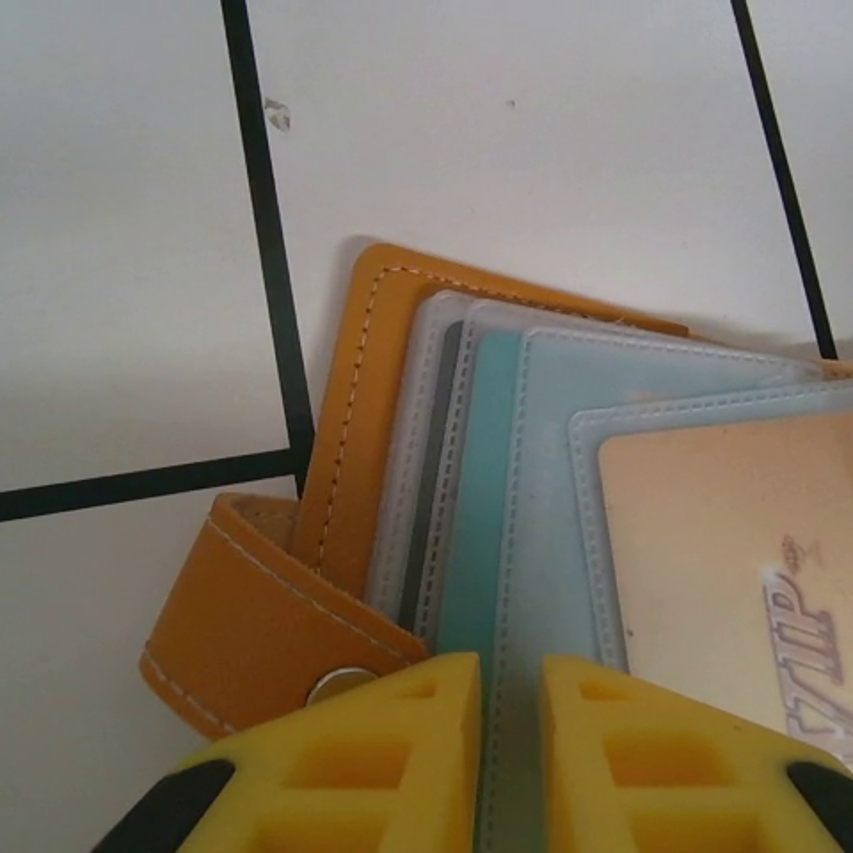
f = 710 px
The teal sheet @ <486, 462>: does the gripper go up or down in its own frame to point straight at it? up
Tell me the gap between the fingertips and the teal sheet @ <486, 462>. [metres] 0.030 m
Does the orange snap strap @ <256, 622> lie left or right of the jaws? left
